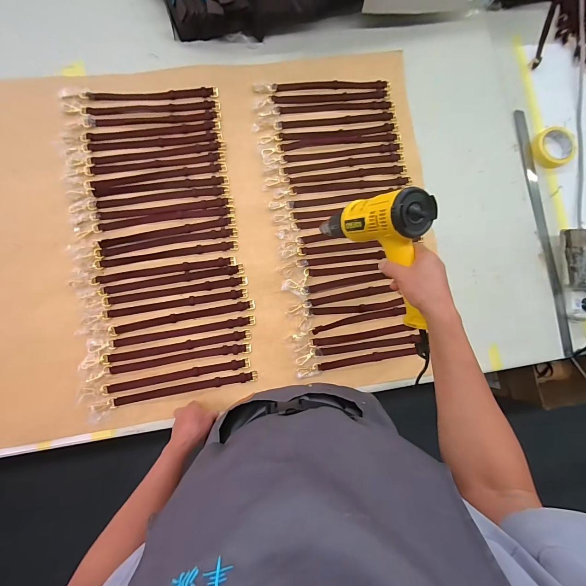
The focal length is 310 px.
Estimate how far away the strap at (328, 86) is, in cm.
75.8
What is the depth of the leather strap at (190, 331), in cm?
66.3
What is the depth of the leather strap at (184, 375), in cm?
64.9
